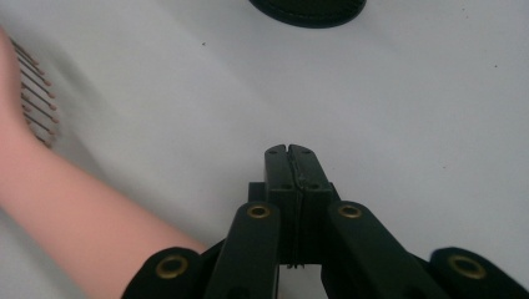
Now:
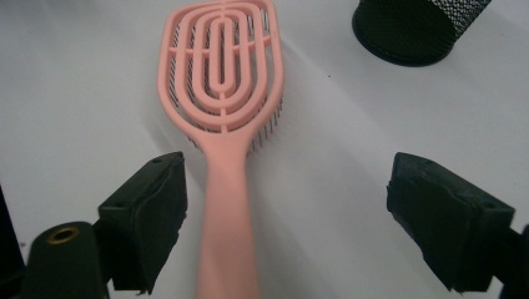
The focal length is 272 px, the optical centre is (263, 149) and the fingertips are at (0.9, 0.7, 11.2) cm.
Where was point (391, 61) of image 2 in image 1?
[288, 22]
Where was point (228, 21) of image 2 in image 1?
out of view
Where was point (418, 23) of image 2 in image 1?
out of view
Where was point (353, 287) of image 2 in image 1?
out of view
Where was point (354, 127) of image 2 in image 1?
[232, 109]
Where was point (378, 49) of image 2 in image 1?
[271, 7]
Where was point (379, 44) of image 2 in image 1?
[272, 1]
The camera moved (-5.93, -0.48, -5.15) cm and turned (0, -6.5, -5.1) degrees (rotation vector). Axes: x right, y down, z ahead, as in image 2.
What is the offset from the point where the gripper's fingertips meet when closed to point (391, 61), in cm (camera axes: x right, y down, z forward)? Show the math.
Match in image 1: (288, 22)
Lens distortion: small
Corrected for the turn = (288, 22) rotated by (0, 6.5, 5.1) degrees = (331, 24)
Disparity in x = 331 - 391 = -60 px
Pixels from centre = 331 - 263 = 68 px
Depth = (focal length × move right - pixels from centre × move ahead) / disparity = (272 × (-5.93) - 68 × (-5.15)) / (-60) = (-1612.96 - (-350.2)) / (-60) = -1262.76 / (-60) = 21.0 cm
Right of the camera = (x - centre x) × depth / focal length = (391 - 263) × 21.0 / 272 = 9.9 cm
Down from the camera = (y - centre y) × depth / focal length = (61 - 149) × 21.0 / 272 = -6.8 cm
Offset = (right, down, depth) - fingertips = (9.9, -6.8, 21.0) - (0.9, 0.7, 11.2) = (9.0, -7.5, 9.8) cm
Would the fingertips close on that exact spot? no
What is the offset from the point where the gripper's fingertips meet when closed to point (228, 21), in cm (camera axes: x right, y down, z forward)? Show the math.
Match in image 1: out of view, so can't triangulate
Depth ≈ 17.3 cm
Right of the camera = (x - centre x) × depth / focal length = (228 - 263) × 17.3 / 272 = -2.2 cm
Down from the camera = (y - centre y) × depth / focal length = (21 - 149) × 17.3 / 272 = -8.1 cm
Offset = (right, down, depth) - fingertips = (-2.2, -8.1, 17.3) - (0.9, 0.7, 11.2) = (-3.1, -8.8, 6.1) cm
Would the fingertips close on that exact spot? no
